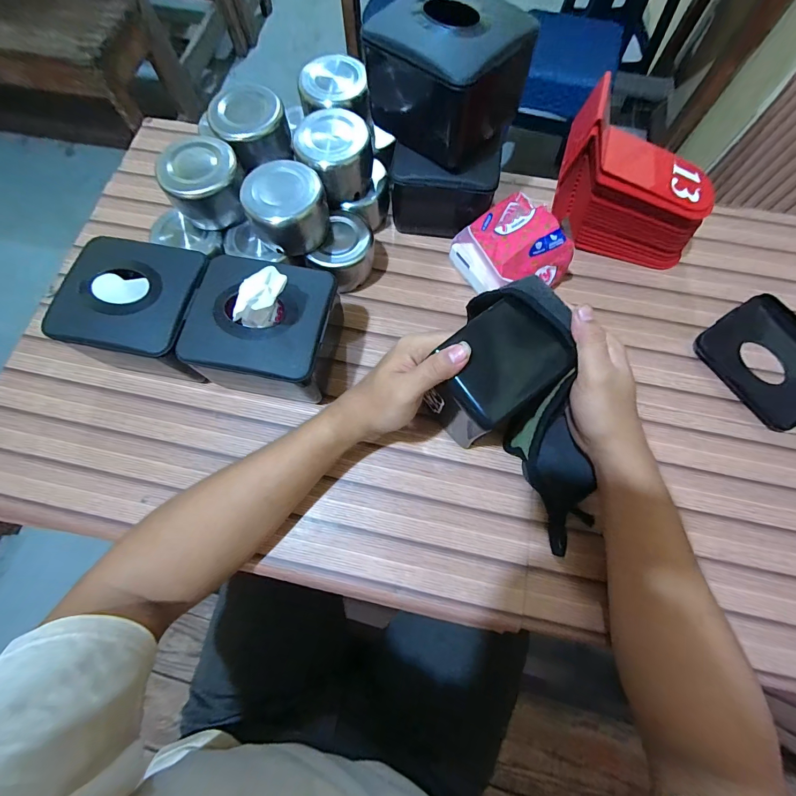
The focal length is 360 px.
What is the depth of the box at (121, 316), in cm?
37.6
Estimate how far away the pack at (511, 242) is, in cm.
41.0
